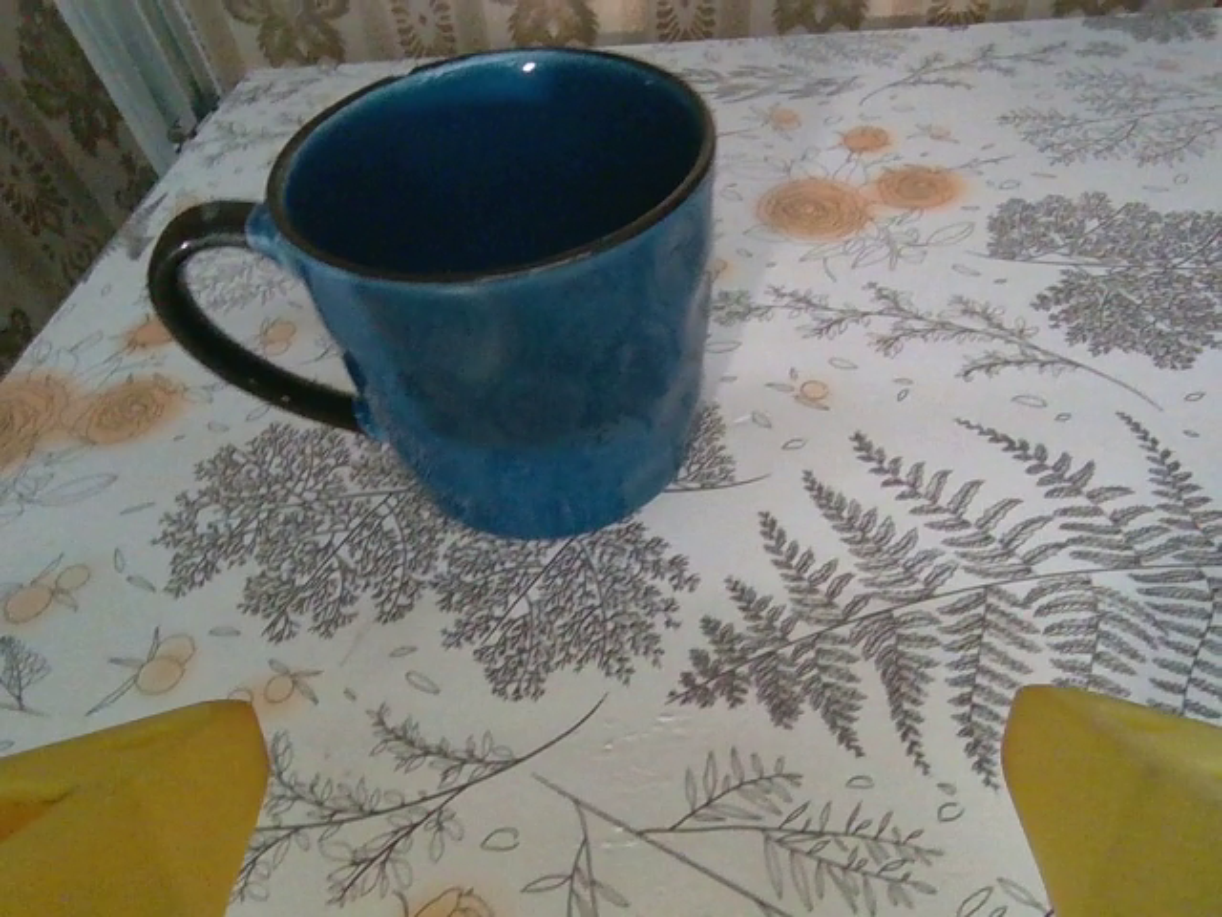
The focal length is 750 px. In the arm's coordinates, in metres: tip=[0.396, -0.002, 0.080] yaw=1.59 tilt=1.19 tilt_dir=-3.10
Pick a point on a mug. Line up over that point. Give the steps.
Mug: pixel (501, 287)
Spot straight below the gripper: (653, 865)
Offset right in the picture ≈ -0.019 m
Offset up in the picture ≈ 0.065 m
Picture right, in the arm's axes = (cos(yaw), sin(yaw)) = (cos(1.59), sin(1.59)) = (-0.019, 1.000)
Picture up, in the arm's axes = (-sin(yaw), cos(yaw)) = (-1.000, -0.019)
Move = offset right × picture right + offset up × picture up = -0.019 × (-0.019, 1.000) + 0.065 × (-1.000, -0.019) = (-0.065, -0.020) m
Goal = tip + move = (0.396, -0.002) + (-0.065, -0.020) = (0.331, -0.022) m
Distance to move = √((-0.065)² + (-0.020)²) = 0.068 m
Lined up before the move (within 0.02 m)? 0.068 ≥ 0.02, so no
